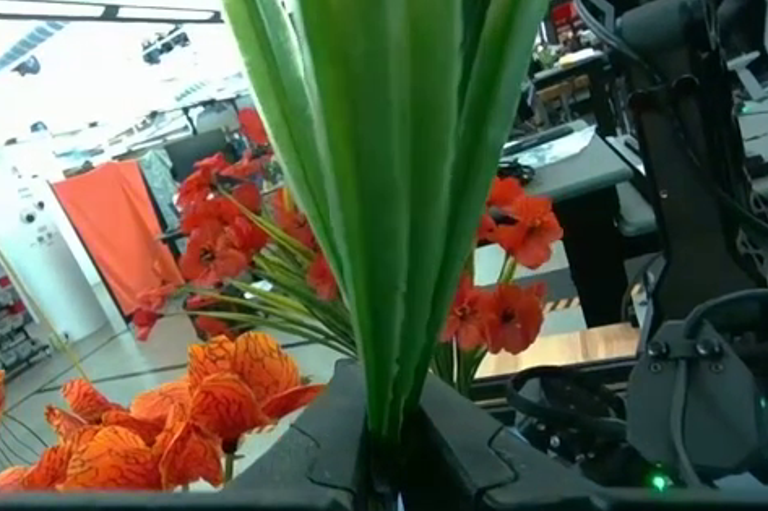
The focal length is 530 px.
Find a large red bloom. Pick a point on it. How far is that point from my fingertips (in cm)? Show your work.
Where the fingertips would meet: pixel (383, 382), depth ≈ 11.0 cm
Large red bloom: pixel (526, 237), depth ≈ 27.5 cm
Forward = object depth - fingertip depth = 27.5 - 11.0 = 16.5 cm
Right of the fingertips ≈ 9.1 cm
Down from the fingertips ≈ -4.7 cm
Distance = √(forward² + right² + down²) = √(16.5² + 9.1² + (-4.7)²) = 19.4 cm
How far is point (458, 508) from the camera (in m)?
0.062
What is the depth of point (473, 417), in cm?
7.8
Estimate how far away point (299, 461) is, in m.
0.064
